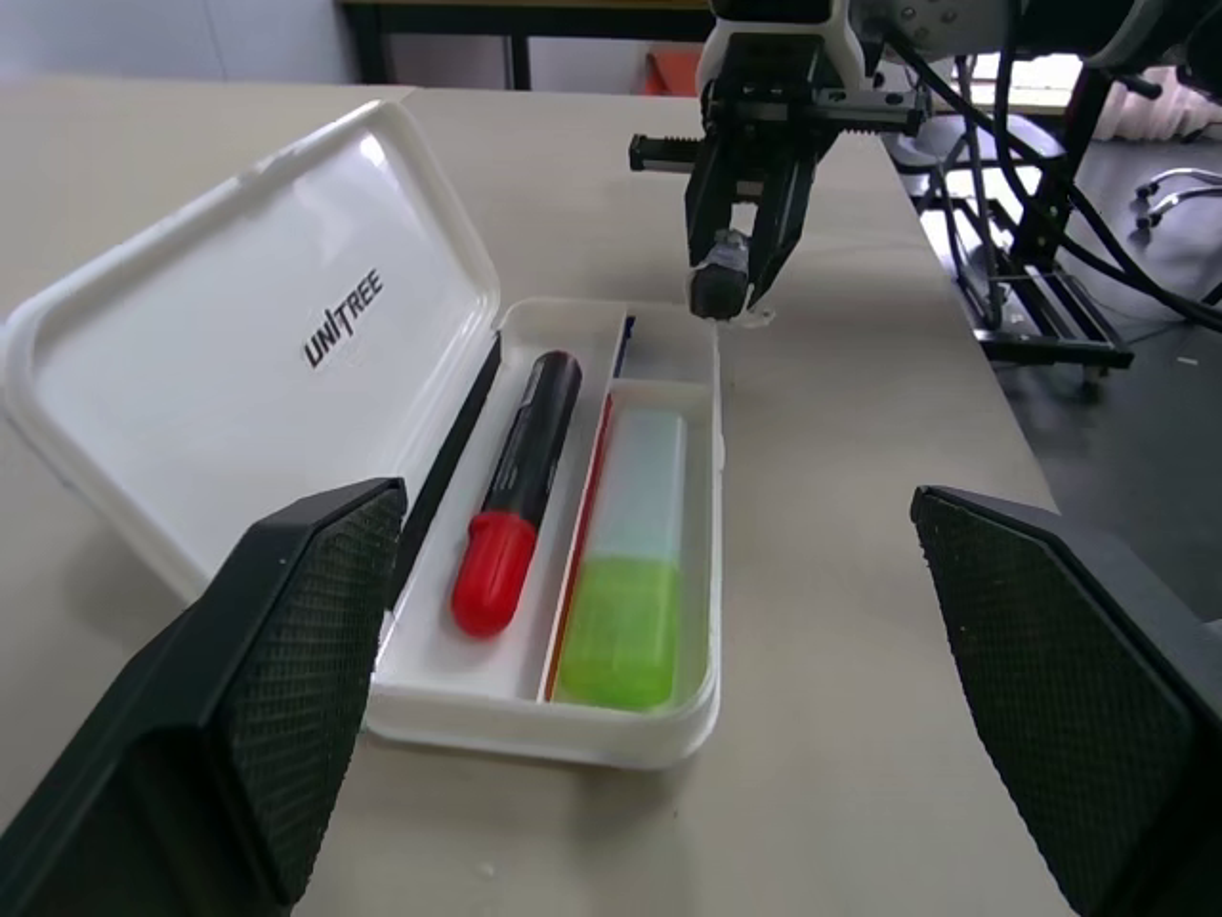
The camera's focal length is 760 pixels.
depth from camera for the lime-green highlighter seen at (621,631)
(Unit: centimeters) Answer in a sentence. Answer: The z-distance from the camera to the lime-green highlighter seen at (621,631) is 17.2 cm.
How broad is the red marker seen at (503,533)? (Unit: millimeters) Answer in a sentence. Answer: The true width of the red marker seen at (503,533) is 17 mm.
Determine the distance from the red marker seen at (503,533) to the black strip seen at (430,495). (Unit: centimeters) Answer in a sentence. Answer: The black strip seen at (430,495) lies at a distance from the red marker seen at (503,533) of about 3.0 cm.
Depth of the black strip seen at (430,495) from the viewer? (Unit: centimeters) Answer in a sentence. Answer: The range from the camera to the black strip seen at (430,495) is 21.4 cm.
